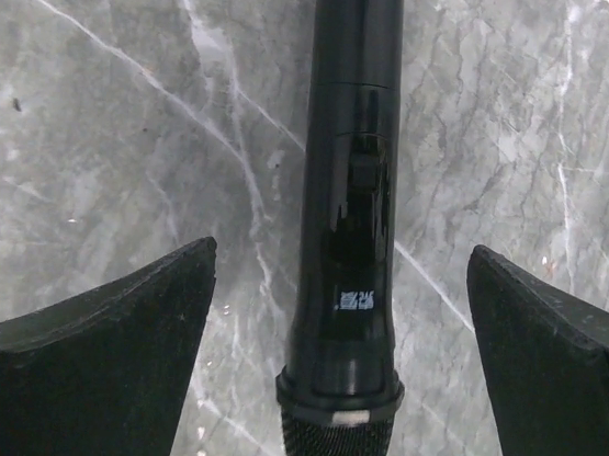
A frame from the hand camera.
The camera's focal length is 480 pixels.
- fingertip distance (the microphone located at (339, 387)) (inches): 2.1
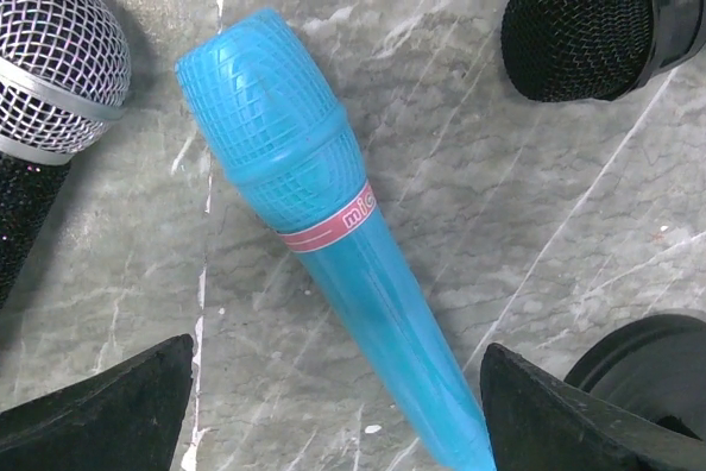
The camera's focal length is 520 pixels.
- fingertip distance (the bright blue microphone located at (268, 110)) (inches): 2.8
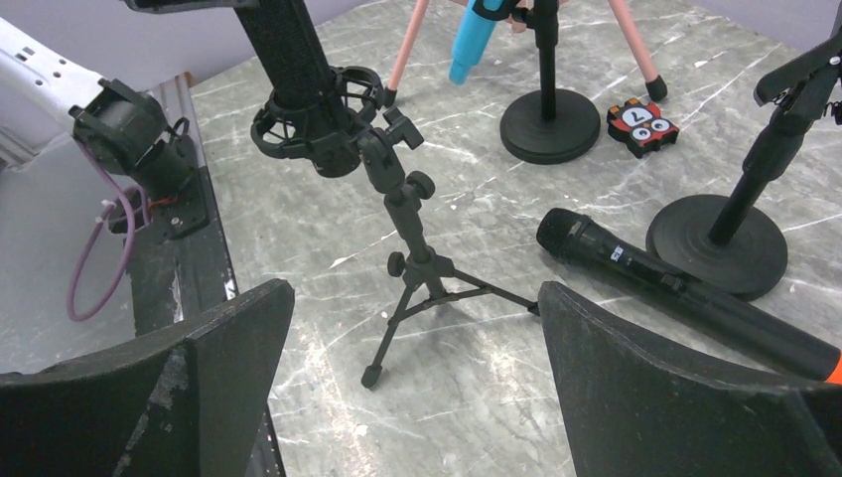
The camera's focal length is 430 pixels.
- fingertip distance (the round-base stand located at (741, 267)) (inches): 13.5
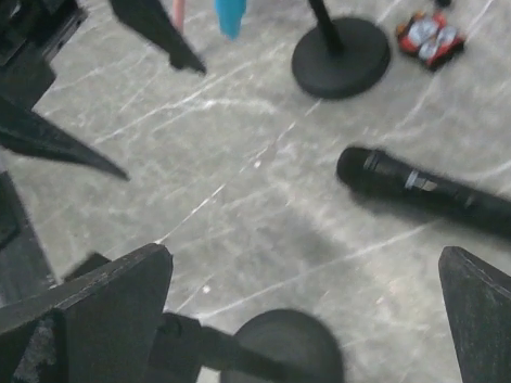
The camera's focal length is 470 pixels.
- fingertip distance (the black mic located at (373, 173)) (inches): 10.6
